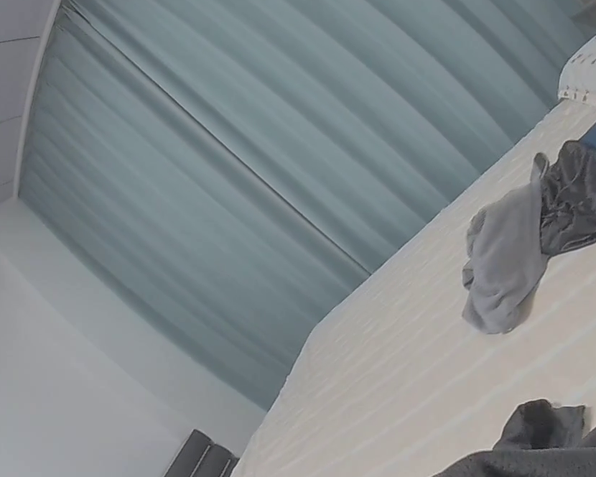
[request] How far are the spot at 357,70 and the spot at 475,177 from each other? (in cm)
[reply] It's about 70 cm.
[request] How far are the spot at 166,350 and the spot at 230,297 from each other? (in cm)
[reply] It's about 85 cm.
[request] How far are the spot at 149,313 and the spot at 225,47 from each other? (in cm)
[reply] It's about 198 cm.
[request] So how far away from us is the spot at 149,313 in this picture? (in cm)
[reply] The spot at 149,313 sits about 287 cm away.
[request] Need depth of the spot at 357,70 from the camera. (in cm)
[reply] Close to 158 cm.
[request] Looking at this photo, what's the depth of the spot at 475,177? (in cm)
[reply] Its depth is about 153 cm.
